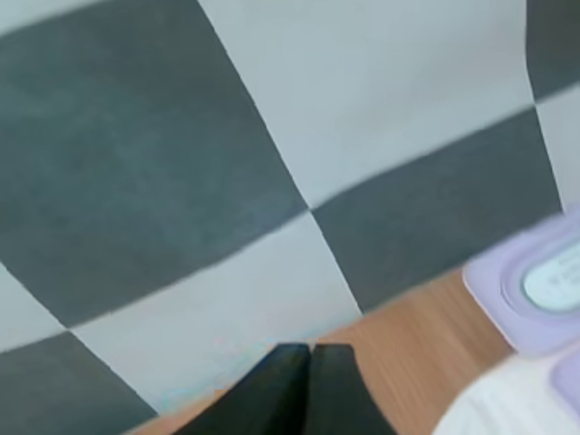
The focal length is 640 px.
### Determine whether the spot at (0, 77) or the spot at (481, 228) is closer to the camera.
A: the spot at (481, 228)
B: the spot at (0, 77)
B

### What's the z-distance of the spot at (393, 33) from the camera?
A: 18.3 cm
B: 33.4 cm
B

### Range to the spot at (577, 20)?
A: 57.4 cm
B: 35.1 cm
B

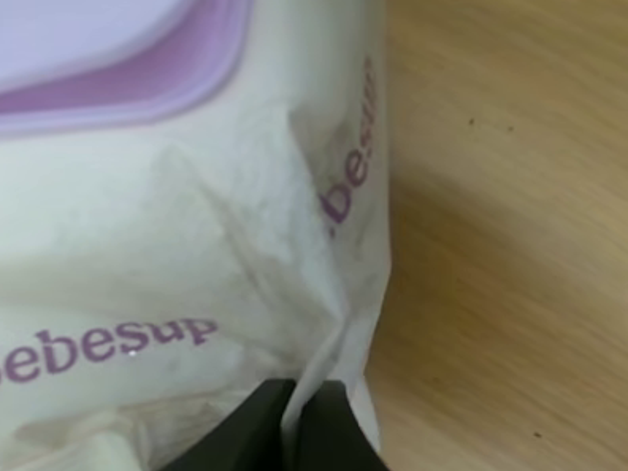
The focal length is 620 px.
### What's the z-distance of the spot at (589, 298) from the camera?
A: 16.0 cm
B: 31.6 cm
A

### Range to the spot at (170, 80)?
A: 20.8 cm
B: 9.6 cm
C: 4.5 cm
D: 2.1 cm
B

